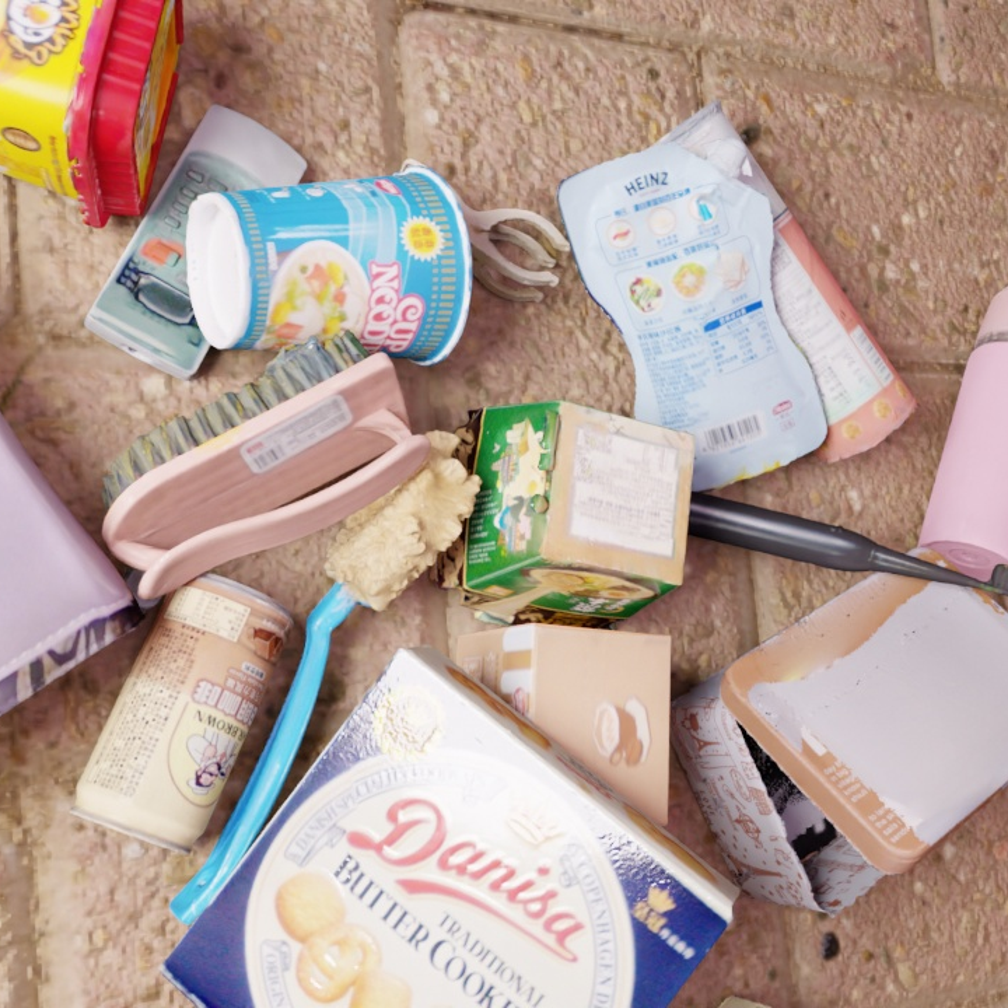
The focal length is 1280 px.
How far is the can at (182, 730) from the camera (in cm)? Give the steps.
Edges: (240, 583), (127, 835)
Actual span across the view ≈ 12.4 cm
Apparent span = √((240 - 127)² + (835 - 583)²) = 276 px
Distance = focal length × actual span / apparent span = 1280 × 12.4 / 276 = 57.5 cm
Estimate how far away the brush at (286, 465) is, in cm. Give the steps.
Edges: (102, 535), (404, 405)
Actual span across the view ≈ 14.7 cm
Apparent span = √((404 - 102)² + (535 - 405)²) = 329 px
Distance = focal length × actual span / apparent span = 1280 × 14.7 / 329 = 57.2 cm
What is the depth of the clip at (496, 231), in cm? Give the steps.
Edges: (448, 186), (541, 300)
Actual span across the view ≈ 8.0 cm
Apparent span = √((541 - 448)² + (300 - 186)²) = 147 px
Distance = focal length × actual span / apparent span = 1280 × 8.0 / 147 = 69.7 cm
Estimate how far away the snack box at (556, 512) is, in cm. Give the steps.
Edges: (449, 552), (685, 552)
Actual span across the view ≈ 12.1 cm
Apparent span = 685 - 449 = 236 px
Distance = focal length × actual span / apparent span = 1280 × 12.1 / 236 = 65.6 cm
